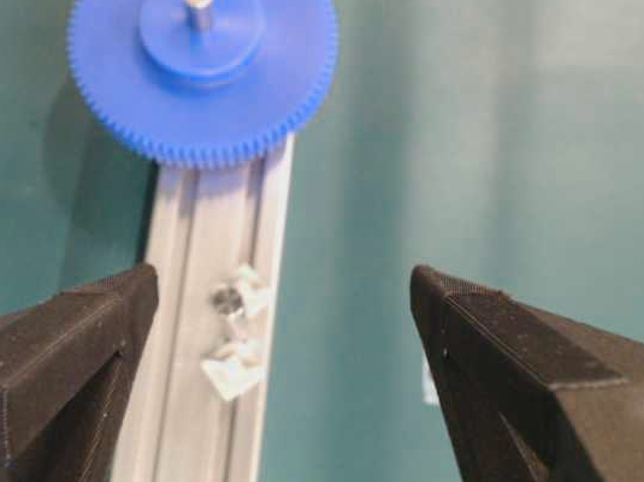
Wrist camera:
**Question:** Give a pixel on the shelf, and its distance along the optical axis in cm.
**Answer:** No shelf in view.

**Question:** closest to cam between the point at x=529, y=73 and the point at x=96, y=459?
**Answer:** point at x=96, y=459

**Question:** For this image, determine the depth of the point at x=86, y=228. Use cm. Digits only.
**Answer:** 36.8

